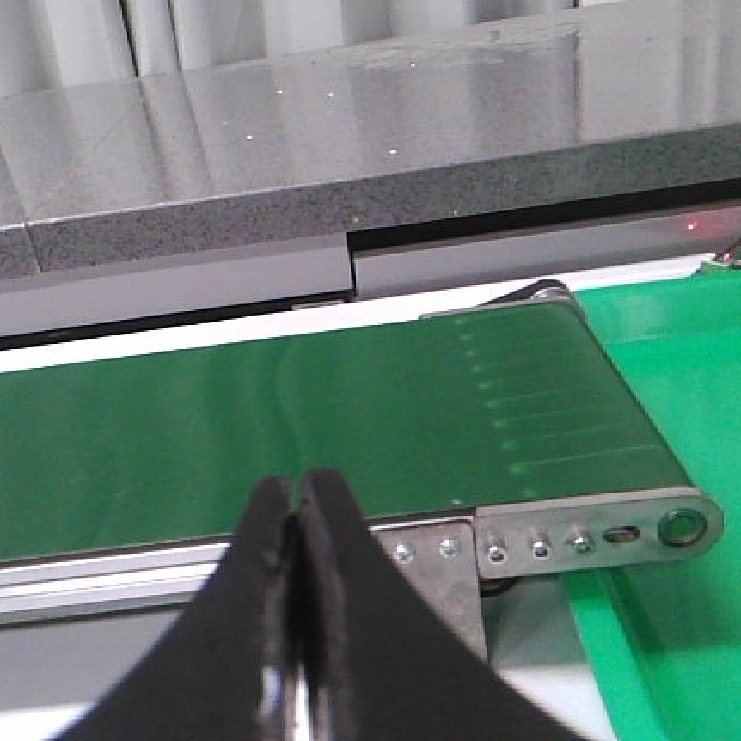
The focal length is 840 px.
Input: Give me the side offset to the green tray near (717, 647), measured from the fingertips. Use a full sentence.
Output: Centering the tool tip on the green tray near (717, 647) calls for a sideways translation of 150 mm right.
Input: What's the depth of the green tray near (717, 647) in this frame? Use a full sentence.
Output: The picture puts the green tray near (717, 647) at a depth of 309 mm.
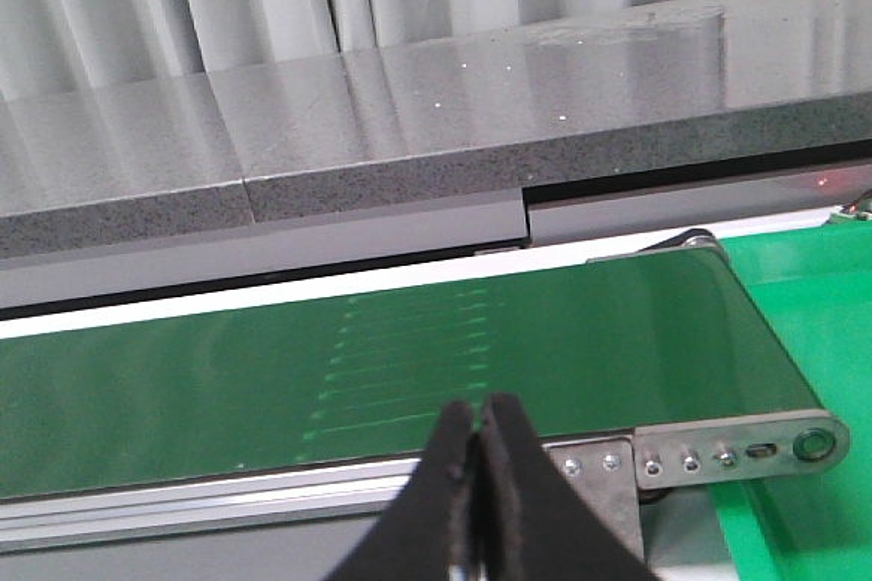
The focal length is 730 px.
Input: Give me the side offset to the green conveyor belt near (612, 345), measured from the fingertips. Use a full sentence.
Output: Centering the tool tip on the green conveyor belt near (612, 345) calls for a sideways translation of 62 mm right.
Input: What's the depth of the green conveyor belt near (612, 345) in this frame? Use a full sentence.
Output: The picture puts the green conveyor belt near (612, 345) at a depth of 349 mm.
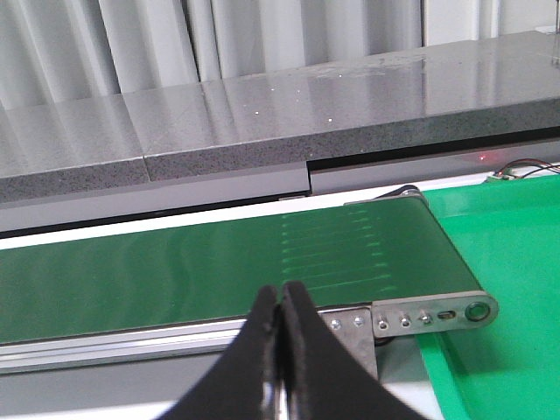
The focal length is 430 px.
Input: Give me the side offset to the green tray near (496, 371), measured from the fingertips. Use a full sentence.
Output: Centering the tool tip on the green tray near (496, 371) calls for a sideways translation of 152 mm right.
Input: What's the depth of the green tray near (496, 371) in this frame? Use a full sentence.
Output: The picture puts the green tray near (496, 371) at a depth of 309 mm.
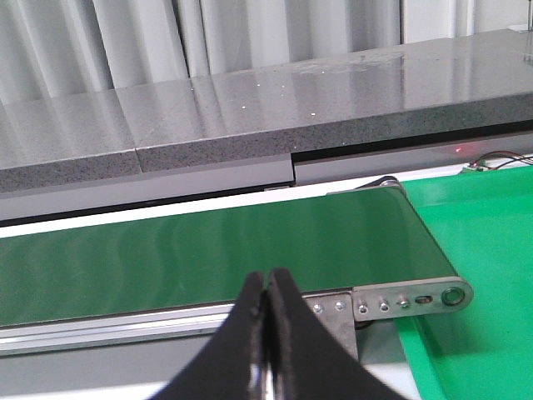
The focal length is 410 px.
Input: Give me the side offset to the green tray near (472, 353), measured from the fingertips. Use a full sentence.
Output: Centering the tool tip on the green tray near (472, 353) calls for a sideways translation of 152 mm right.
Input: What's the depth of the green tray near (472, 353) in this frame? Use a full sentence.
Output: The picture puts the green tray near (472, 353) at a depth of 309 mm.
